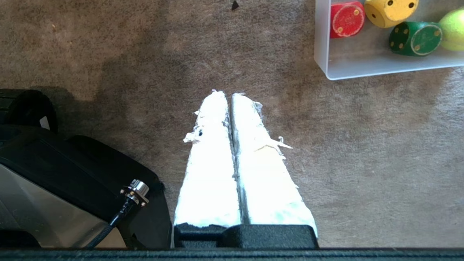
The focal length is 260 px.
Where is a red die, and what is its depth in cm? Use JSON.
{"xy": [347, 18], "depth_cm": 36.9}
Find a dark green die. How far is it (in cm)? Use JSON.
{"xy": [415, 38], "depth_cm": 37.7}
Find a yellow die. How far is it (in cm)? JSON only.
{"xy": [390, 2], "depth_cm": 36.3}
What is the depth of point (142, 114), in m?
0.493
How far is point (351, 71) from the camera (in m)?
0.395
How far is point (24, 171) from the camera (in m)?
0.262
